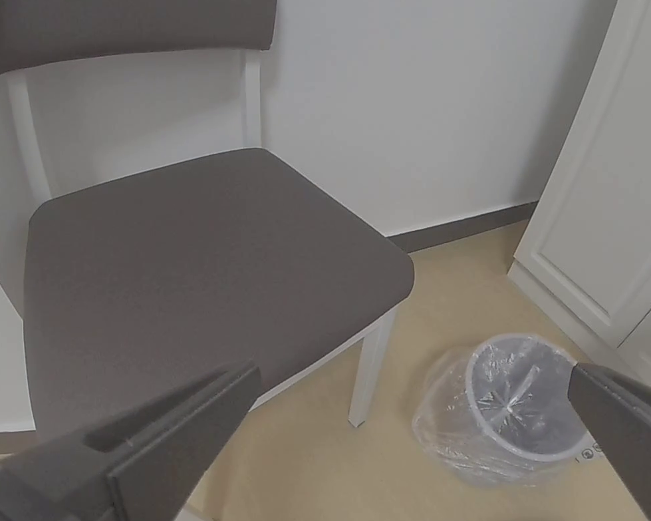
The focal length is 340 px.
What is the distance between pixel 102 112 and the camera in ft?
1.620

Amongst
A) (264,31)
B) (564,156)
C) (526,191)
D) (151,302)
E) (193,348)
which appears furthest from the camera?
(526,191)

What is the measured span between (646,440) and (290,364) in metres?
0.264

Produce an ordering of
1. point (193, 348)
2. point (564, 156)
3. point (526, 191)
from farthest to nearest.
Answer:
point (526, 191) > point (564, 156) > point (193, 348)

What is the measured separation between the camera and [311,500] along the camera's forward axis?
56.6 centimetres

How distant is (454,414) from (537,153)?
955mm

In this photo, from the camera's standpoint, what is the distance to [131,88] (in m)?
0.487

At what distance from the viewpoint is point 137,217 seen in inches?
15.81

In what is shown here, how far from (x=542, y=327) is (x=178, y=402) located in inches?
39.53

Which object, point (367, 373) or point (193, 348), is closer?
point (193, 348)

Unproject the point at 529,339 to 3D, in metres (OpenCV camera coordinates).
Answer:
(0.348, 0.152, 0.536)

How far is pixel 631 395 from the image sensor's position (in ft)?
0.179

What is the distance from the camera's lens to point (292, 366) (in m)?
0.291

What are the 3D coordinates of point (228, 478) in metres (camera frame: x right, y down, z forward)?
(-0.187, 0.391, 0.587)

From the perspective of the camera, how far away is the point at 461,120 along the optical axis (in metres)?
0.777

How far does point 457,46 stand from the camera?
0.624 meters

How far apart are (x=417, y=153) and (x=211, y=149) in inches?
18.94

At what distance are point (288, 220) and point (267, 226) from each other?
0.027m

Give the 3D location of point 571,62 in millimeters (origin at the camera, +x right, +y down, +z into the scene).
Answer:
(735, -598, 758)

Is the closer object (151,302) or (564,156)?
(151,302)

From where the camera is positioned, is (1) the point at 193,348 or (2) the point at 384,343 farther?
(2) the point at 384,343

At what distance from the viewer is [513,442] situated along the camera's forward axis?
1.674 ft

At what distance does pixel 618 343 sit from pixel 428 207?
638mm
